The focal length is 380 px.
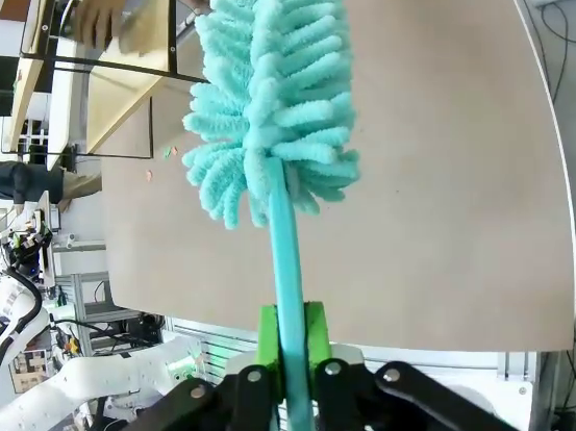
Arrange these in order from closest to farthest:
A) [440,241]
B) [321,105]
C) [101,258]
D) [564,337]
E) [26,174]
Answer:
1. [321,105]
2. [564,337]
3. [440,241]
4. [26,174]
5. [101,258]

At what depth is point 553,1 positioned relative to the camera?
0.82 meters

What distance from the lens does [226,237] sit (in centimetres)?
64.0

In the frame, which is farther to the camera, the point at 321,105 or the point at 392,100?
the point at 392,100

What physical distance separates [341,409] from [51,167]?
236.7cm

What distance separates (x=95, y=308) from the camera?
2331 millimetres

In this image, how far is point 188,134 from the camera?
72.6 centimetres

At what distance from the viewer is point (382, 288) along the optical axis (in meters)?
0.43

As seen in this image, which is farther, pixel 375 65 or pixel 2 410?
pixel 2 410

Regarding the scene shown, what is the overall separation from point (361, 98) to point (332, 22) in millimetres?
328

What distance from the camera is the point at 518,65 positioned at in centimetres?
30.3

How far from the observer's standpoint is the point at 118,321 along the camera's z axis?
7.483 ft

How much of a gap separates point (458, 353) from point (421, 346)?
0.456 feet

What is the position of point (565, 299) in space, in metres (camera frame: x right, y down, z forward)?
(0.262, 0.079, 0.280)

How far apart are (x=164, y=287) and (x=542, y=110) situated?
0.79m

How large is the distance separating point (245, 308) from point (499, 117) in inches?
18.61

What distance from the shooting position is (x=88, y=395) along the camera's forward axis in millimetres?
741

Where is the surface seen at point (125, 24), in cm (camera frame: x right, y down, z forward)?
(-29.7, -35.1, 58.2)

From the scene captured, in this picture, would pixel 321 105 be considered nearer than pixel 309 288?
Yes

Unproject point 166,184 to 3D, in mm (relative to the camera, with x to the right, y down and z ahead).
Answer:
(-268, -68, 795)

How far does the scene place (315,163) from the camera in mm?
136

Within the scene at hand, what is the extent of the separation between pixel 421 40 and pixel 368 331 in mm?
353

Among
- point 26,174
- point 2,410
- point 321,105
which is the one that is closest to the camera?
point 321,105
